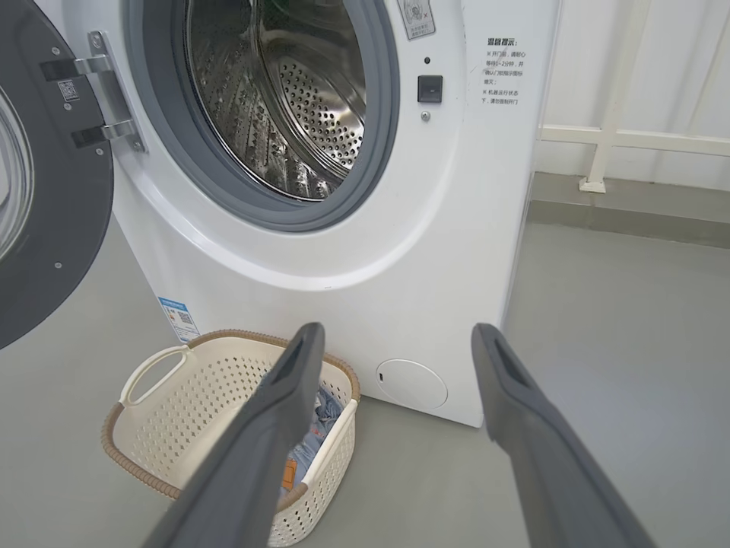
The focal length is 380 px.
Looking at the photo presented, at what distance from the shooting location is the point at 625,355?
0.596 metres

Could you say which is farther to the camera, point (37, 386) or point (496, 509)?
point (37, 386)

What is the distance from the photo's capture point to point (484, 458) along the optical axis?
47.8 centimetres

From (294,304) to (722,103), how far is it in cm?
104.6

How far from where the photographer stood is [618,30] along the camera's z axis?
2.598 ft

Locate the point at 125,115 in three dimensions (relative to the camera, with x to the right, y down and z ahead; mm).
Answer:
(-283, -188, 444)

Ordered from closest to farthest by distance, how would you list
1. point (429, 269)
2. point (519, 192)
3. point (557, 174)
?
point (519, 192)
point (429, 269)
point (557, 174)

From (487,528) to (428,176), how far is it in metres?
0.395

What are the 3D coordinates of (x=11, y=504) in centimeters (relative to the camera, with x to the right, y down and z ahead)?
(-48.0, 31.1, 49.4)

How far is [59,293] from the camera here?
45.0cm

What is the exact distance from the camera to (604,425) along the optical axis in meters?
0.495

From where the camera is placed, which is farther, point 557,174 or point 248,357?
point 557,174

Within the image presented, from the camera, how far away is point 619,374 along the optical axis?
564mm

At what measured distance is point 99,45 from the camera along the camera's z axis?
0.401 metres

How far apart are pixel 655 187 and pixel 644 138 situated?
0.558 ft

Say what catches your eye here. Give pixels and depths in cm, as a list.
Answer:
- basket (151, 457): 48.2 cm

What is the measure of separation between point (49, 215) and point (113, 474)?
359 mm

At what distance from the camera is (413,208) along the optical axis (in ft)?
1.220
